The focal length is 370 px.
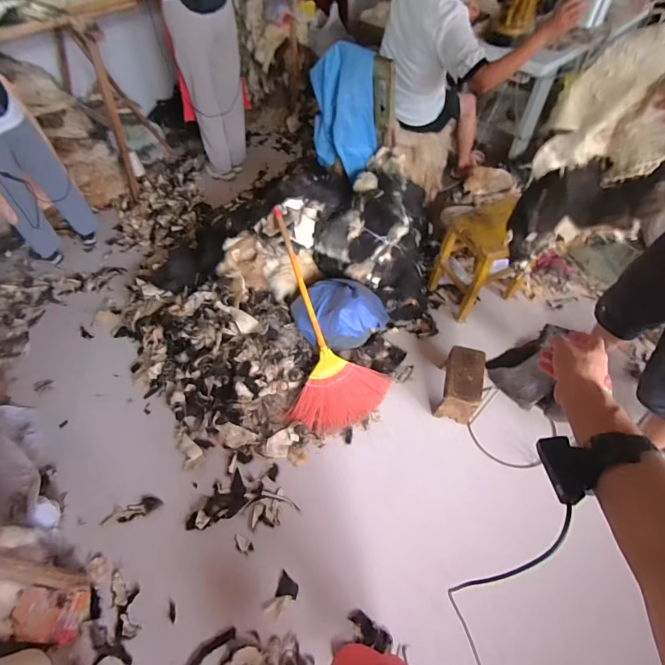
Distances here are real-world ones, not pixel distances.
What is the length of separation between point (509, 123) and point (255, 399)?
7.164 feet

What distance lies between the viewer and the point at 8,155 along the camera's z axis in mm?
1471

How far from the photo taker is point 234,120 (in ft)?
6.747

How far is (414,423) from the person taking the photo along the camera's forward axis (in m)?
1.413

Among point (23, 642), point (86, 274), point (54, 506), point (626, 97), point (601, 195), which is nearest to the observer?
point (626, 97)

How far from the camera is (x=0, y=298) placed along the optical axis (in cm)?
171.4

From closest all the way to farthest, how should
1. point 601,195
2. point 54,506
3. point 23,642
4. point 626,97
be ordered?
point 626,97 → point 601,195 → point 23,642 → point 54,506

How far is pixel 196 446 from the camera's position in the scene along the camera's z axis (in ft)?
4.512

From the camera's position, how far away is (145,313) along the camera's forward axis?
1661 millimetres

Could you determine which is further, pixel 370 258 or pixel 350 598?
pixel 370 258

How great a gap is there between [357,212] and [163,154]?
148.1 centimetres

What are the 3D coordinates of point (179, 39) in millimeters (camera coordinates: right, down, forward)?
(-712, -1356, 1717)

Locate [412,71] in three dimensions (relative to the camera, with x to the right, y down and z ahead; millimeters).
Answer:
(296, -977, 1421)

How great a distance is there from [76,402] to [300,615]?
45.68 inches

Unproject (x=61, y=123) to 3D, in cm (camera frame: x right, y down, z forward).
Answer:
(-142.1, -109.2, 190.8)

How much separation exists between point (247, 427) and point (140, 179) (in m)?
1.650

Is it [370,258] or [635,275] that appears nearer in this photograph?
[635,275]

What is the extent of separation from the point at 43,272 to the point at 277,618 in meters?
1.841

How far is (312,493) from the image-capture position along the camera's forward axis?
130.3 cm

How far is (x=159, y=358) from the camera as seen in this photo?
1.560m

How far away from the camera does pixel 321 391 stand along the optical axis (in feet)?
4.583

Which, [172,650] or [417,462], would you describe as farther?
[417,462]

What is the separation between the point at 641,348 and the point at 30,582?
2207 mm
